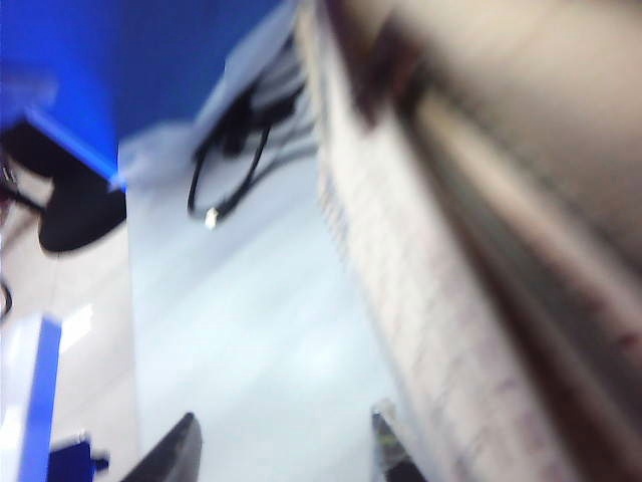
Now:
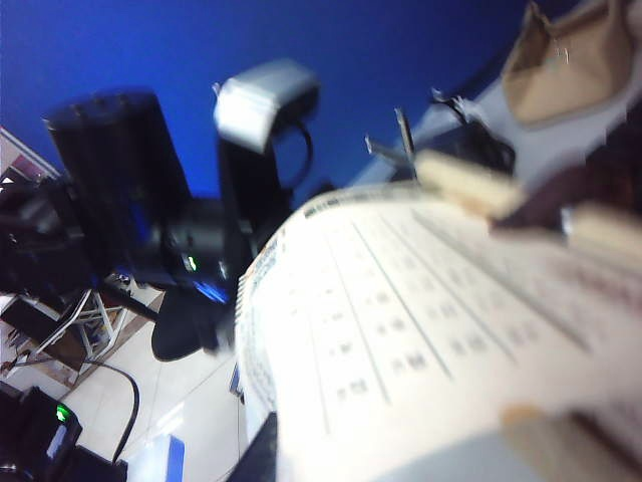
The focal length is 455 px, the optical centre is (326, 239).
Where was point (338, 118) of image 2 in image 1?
out of view
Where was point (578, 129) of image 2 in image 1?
out of view
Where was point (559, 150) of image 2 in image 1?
out of view
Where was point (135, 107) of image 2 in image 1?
moved
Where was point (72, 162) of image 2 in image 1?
moved
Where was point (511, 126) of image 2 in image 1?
out of view
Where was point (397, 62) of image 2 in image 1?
out of view
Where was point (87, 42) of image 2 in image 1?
out of view
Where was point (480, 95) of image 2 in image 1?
out of view
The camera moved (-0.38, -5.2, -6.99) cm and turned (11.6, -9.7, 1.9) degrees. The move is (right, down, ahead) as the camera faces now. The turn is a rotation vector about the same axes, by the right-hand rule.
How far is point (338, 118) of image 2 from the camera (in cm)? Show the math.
In image 1: out of view, so can't triangulate
Estimated depth ≈ 49.5 cm
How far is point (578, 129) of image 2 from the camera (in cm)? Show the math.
In image 1: out of view, so can't triangulate
Estimated depth ≈ 36.7 cm
